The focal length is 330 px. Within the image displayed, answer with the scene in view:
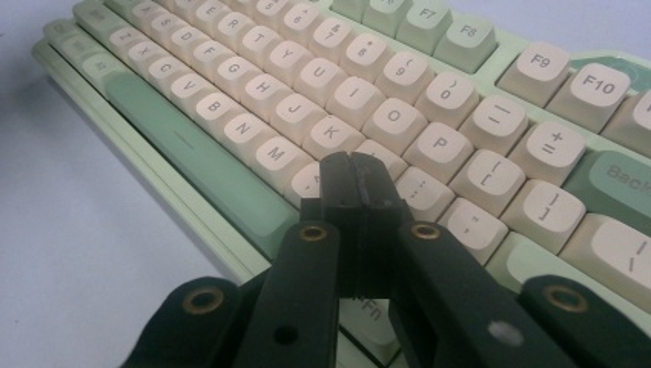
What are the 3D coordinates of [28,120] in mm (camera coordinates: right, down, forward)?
(-167, -36, 187)

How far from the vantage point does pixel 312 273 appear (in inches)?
2.39

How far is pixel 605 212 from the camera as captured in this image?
0.10m

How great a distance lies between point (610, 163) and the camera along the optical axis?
0.10m

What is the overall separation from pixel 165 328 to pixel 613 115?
141 mm

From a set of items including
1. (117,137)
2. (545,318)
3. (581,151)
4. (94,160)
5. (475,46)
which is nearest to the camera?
(545,318)

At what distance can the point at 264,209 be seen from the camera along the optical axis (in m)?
0.11

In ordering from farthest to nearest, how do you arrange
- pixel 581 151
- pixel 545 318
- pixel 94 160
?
1. pixel 94 160
2. pixel 581 151
3. pixel 545 318

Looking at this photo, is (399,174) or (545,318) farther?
(399,174)

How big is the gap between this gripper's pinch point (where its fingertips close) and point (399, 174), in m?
0.02

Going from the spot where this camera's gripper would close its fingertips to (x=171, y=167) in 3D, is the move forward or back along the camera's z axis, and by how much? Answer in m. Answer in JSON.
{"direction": "forward", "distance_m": 0.020}

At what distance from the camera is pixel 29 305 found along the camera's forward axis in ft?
0.44

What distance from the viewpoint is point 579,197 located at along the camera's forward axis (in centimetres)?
10.0

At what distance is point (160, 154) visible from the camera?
0.14 metres

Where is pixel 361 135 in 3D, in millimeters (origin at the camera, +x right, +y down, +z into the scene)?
(13, -17, 122)

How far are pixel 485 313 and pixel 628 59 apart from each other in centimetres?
13.0

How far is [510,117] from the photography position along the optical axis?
0.11 m

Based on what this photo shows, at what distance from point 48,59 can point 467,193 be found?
218 mm

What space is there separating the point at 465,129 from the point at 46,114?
22.0 centimetres

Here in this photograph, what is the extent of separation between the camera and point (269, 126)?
13.1cm

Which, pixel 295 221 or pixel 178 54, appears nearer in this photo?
pixel 295 221

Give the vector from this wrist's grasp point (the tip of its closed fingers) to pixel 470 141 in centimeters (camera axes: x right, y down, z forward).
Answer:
(4.1, -2.1, 0.1)

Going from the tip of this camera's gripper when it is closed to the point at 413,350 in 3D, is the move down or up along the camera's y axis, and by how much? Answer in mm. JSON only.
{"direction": "down", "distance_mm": 26}

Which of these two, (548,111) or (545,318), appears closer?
(545,318)

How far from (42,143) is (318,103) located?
0.509 ft

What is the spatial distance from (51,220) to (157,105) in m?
0.07

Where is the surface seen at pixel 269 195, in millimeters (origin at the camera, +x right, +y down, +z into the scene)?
(-19, 4, 116)
